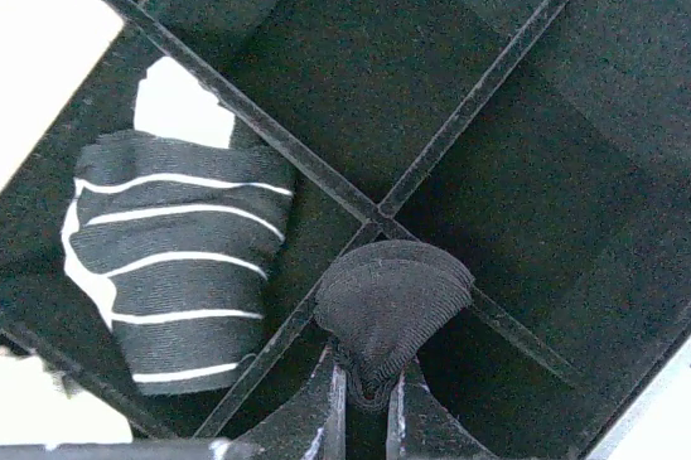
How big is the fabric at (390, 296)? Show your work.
Real size ≈ 3.8 cm
Edge pixels: (339, 360), (431, 246)
Size in pixels = √((431 − 339)² + (360 − 246)²) = 146 px
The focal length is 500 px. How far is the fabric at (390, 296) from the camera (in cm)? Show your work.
Distance from the camera = focal length × real size / size in pixels = 500 × 3.8 / 146 = 13.0 cm
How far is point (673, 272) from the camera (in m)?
0.142
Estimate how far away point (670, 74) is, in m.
0.137
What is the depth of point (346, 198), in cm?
13.5
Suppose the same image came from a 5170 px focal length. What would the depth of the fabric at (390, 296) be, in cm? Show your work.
Distance from the camera = focal length × real size / size in pixels = 5170 × 3.8 / 146 = 134.6 cm
